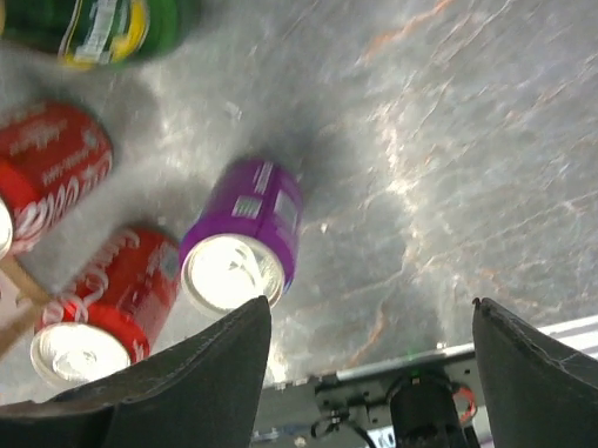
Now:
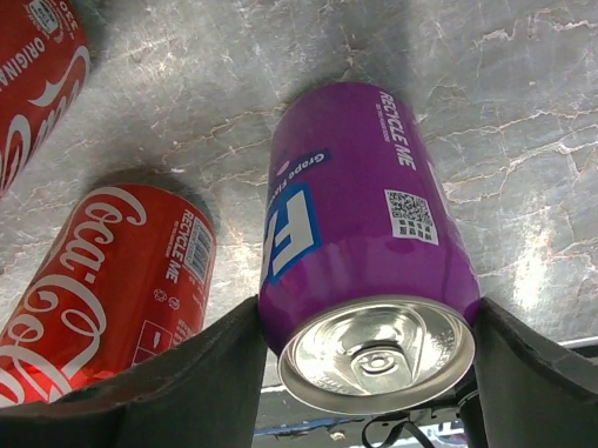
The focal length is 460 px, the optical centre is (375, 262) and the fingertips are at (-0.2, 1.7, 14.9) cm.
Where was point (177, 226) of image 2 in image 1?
[157, 249]
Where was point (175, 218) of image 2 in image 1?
[157, 244]
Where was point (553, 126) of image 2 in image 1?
[383, 175]
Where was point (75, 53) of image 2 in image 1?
[104, 155]
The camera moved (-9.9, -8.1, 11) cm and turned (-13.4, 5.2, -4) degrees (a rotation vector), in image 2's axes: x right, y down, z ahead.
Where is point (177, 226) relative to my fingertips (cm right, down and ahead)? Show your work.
Same point in image 1: (157, 249)
Lens distortion: small
Corrected for the turn = (157, 249) rotated by (13.4, -5.2, 4) degrees = (99, 117)
Shift in y = 117 - 226 = -109 px
Pixels from centre = 117 - 262 = -145 px
Depth = (focal length * move down - pixels from centre * move ahead) / shift = (460 * (-8.1) - (-145) * 11) / (-109) = (-3726 - (-1595)) / (-109) = -2131 / (-109) = 19.6 cm
Right of the camera = (x - centre x) * depth / focal length = (177 - 375) * 19.6 / 460 = -8.4 cm
Down from the camera = (y - centre y) * depth / focal length = (226 - 262) * 19.6 / 460 = -1.5 cm
Offset = (right, down, depth) - fingertips = (-8.4, -1.5, 19.6) - (-0.2, 1.7, 14.9) = (-8.2, -3.2, 4.7) cm
Between the fingers? no
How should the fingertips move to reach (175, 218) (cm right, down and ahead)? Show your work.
Same point in image 1: (157, 244)
Lens distortion: small
Corrected for the turn = (157, 244) rotated by (13.4, -5.2, 4) degrees = (98, 111)
Shift in y = 111 - 218 = -107 px
Pixels from centre = 111 - 262 = -151 px
Depth = (focal length * move down - pixels from centre * move ahead) / shift = (460 * (-8.1) - (-151) * 11) / (-107) = (-3726 - (-1661)) / (-107) = -2065 / (-107) = 19.3 cm
Right of the camera = (x - centre x) * depth / focal length = (175 - 375) * 19.3 / 460 = -8.4 cm
Down from the camera = (y - centre y) * depth / focal length = (218 - 262) * 19.3 / 460 = -1.8 cm
Offset = (right, down, depth) - fingertips = (-8.4, -1.8, 19.3) - (-0.2, 1.7, 14.9) = (-8.2, -3.5, 4.4) cm
Between the fingers? no
